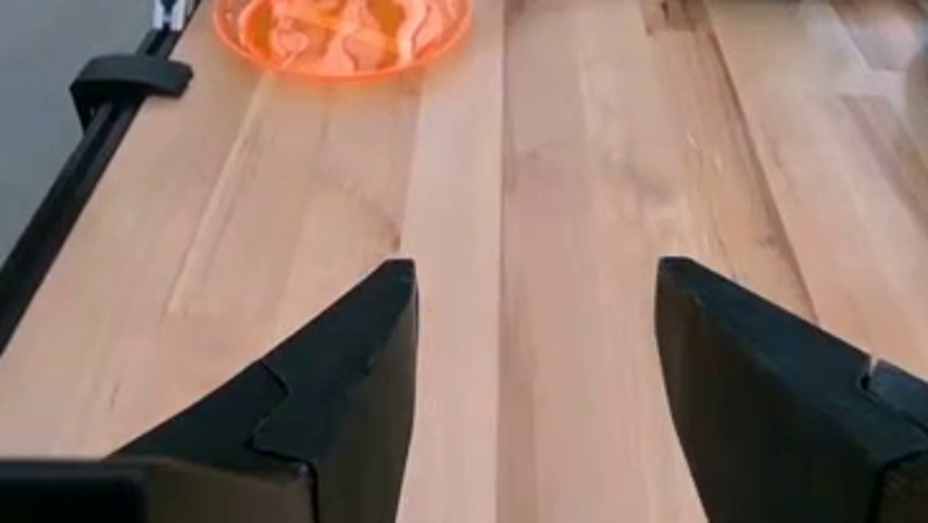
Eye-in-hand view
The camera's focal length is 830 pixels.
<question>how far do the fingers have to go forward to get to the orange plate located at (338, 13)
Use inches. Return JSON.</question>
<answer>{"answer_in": 16.2}</answer>
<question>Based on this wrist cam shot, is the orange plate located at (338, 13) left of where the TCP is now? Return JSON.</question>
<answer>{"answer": true}</answer>
